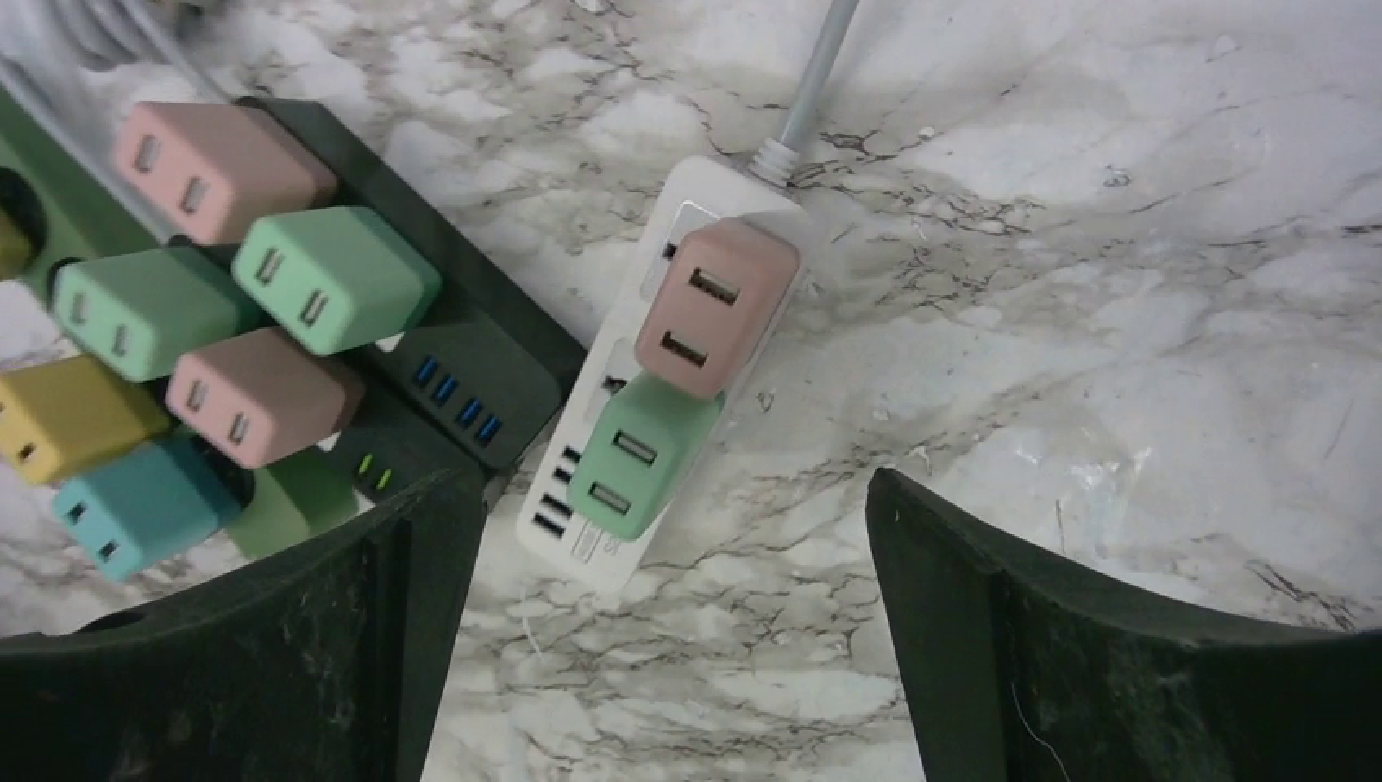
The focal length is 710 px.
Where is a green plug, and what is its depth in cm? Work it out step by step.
Pixel: (654, 424)
Opposite edges: (597, 424), (684, 475)
Size in the image = √((684 - 597)² + (475 - 424)²) = 101 px
Real size ≈ 2.8 cm
Depth = focal length · real size / size in the image = 710 · 2.8 / 101 = 19.7 cm
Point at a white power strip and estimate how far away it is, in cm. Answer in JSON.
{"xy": [708, 194], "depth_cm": 21.3}
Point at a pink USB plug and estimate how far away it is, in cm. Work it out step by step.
Pixel: (735, 264)
Opposite edges: (670, 382), (754, 228)
Size in the image = √((754 - 670)² + (382 - 228)²) = 175 px
Real size ≈ 4.5 cm
Depth = focal length · real size / size in the image = 710 · 4.5 / 175 = 18.3 cm
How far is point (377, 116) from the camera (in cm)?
26.8
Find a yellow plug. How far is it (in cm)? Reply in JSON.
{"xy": [79, 416], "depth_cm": 26.6}
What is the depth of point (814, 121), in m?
0.228
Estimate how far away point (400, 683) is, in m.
0.108
